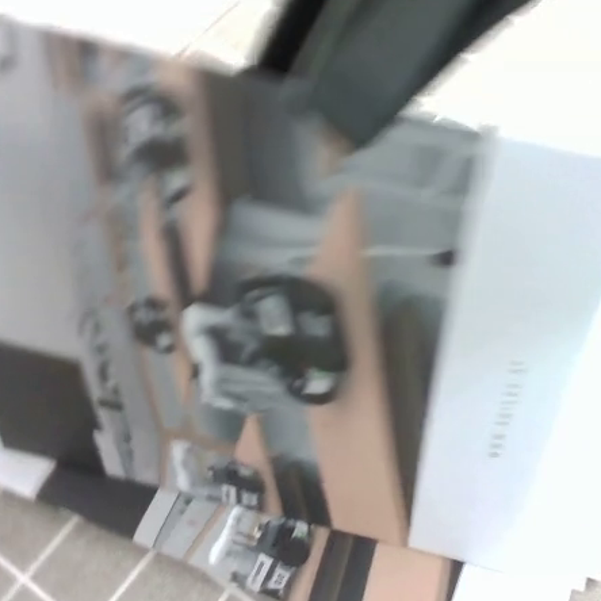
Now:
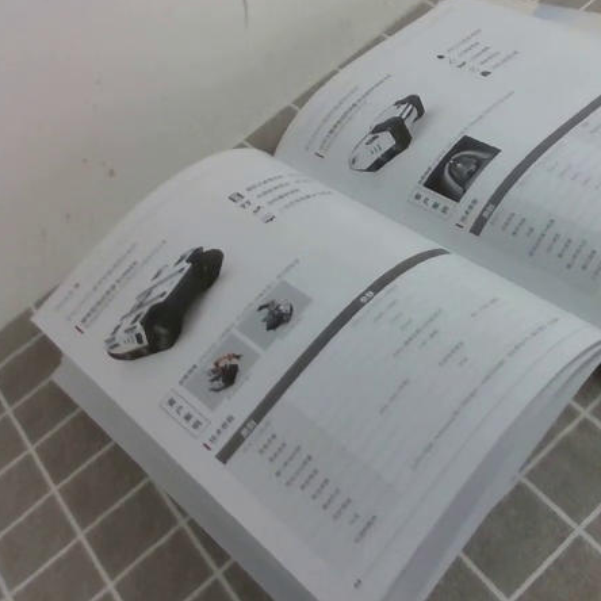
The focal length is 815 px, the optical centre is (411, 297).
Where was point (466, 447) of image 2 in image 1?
out of view
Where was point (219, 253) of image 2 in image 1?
out of view
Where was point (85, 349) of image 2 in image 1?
out of view
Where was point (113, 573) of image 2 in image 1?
out of view
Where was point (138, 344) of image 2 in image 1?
out of view
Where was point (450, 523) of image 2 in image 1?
out of view
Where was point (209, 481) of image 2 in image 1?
out of view
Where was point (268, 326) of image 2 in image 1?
out of view
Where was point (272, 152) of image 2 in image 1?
out of view
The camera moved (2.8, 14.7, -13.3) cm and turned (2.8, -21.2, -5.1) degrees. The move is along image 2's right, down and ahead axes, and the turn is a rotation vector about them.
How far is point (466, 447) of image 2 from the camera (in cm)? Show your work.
Match in image 1: out of view, so can't triangulate
Estimated depth ≈ 38.6 cm
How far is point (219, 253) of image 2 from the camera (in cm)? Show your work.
Match in image 1: out of view, so can't triangulate
Estimated depth ≈ 49.8 cm
